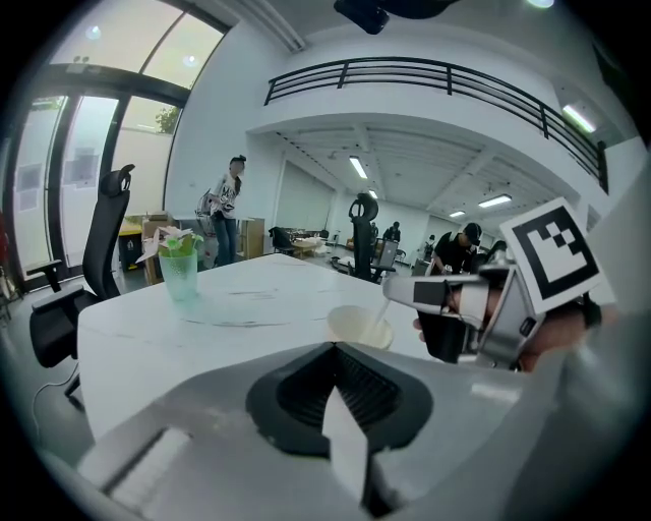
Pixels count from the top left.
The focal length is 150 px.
Question: Give the depth of the spot at 427,152 relative to the camera. A rough figure will do. Reply in plain English.
Answer: I'd say 7 feet.

Question: From the camera, how far is the spot at 259,237? A rough figure will do. Reply in plain English.
Answer: It's 10 feet away.

Question: How far away does the spot at 412,223 sit from the point where this was shot? A rough figure will do. Reply in plain English.
Answer: 16 feet, roughly.

Question: How far into the scene is the spot at 310,166, counting from the camera? A rough figure will do. Reply in plain English.
Answer: About 13 feet from the camera.

